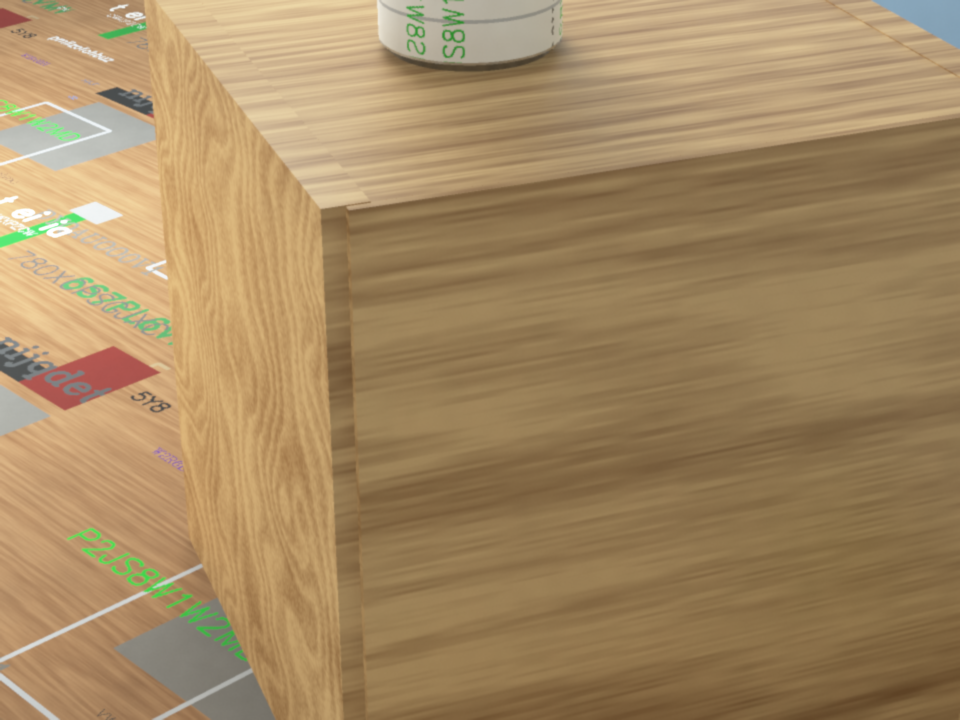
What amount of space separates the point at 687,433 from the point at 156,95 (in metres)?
0.304

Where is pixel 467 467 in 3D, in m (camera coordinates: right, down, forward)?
(-0.005, 0.039, 0.752)

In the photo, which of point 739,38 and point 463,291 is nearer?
point 463,291

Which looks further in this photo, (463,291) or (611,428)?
(611,428)

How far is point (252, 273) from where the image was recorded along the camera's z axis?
0.804 meters

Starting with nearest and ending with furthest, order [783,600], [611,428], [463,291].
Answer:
[463,291], [611,428], [783,600]

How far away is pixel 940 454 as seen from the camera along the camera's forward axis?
83.2cm

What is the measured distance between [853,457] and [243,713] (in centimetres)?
29.5

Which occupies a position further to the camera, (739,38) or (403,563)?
(739,38)

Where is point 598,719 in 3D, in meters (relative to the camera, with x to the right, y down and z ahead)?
(0.047, 0.143, 0.827)

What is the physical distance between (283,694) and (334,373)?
0.219m

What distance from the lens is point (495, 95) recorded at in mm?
787

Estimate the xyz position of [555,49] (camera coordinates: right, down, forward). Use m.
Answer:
(0.030, -0.125, 0.834)

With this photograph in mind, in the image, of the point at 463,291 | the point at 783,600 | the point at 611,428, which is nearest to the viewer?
the point at 463,291

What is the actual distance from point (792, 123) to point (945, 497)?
0.181m

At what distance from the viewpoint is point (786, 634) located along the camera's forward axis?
844 mm

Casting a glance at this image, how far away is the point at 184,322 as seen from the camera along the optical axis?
0.957 m

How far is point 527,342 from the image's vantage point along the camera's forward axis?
2.421ft

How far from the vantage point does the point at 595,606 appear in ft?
2.630

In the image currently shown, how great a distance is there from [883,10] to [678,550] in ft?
0.819

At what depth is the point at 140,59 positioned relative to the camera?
1.695 m

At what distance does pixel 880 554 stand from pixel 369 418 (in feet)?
0.785

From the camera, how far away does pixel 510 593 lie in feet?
2.572
